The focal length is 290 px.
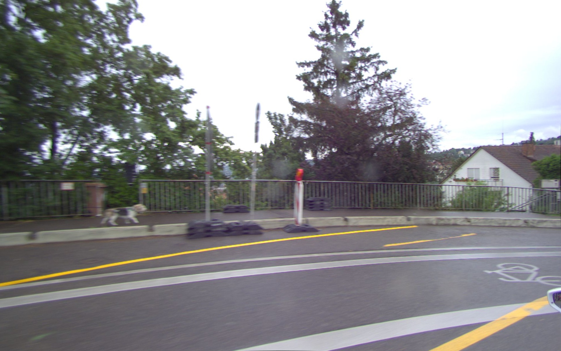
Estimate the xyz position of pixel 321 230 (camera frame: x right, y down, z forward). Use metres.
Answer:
(0.98, 1.26, 7.21)

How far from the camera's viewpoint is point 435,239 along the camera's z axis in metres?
6.44

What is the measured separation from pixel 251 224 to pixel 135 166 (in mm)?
6133

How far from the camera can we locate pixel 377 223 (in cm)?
799

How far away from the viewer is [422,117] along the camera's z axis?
427 inches

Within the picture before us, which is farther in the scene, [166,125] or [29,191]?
[166,125]

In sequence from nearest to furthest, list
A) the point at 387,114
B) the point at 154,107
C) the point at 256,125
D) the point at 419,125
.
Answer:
the point at 256,125, the point at 154,107, the point at 419,125, the point at 387,114

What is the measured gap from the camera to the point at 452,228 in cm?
782

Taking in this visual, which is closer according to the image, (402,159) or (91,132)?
(91,132)

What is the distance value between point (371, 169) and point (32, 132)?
457 inches

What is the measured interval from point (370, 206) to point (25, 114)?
1136 centimetres

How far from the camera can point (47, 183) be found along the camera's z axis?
765cm

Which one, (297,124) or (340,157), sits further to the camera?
(297,124)

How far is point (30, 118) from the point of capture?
7453mm

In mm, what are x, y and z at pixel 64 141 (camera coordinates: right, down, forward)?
(-9204, -1476, 12140)

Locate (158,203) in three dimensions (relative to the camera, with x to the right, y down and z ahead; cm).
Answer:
(-435, 86, 1005)

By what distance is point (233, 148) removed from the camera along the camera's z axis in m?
11.9

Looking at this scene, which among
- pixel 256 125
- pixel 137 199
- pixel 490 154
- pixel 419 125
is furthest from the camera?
pixel 490 154

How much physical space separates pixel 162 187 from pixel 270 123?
7.95m

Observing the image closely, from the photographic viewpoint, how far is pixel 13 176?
24.4 feet

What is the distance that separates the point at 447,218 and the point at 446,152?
461 cm

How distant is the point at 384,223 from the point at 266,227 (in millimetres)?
3346

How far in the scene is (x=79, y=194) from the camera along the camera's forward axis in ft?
26.2
